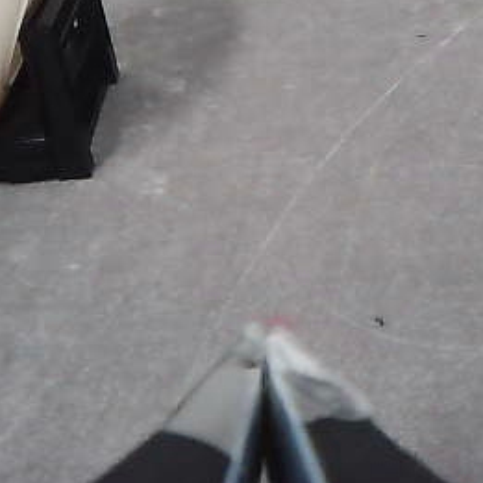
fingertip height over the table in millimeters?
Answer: 117 millimeters
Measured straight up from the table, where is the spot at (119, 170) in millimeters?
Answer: 0 millimeters
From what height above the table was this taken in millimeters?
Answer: 213 millimeters
